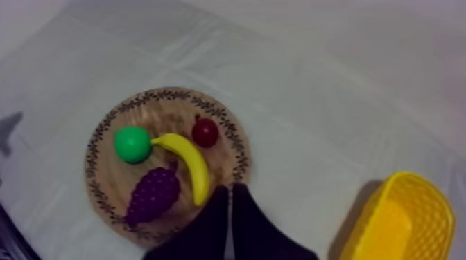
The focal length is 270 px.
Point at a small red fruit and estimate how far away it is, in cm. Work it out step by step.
Location: (204, 133)
Endpoints: (200, 146), (209, 119)
Apparent size = √((209 - 200)² + (146 - 119)²) = 28 px
Physical size ≈ 5.0 cm
Distance from the camera = focal length × physical size / apparent size = 270 × 5.0 / 28 = 48.2 cm
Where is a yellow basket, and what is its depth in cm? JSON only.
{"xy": [403, 231], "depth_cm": 42.4}
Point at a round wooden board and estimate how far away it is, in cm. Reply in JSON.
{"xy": [161, 109], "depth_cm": 50.4}
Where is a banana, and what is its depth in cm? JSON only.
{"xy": [173, 142], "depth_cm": 44.5}
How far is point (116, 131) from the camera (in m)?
0.478
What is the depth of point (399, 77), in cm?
51.6
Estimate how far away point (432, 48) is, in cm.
42.9
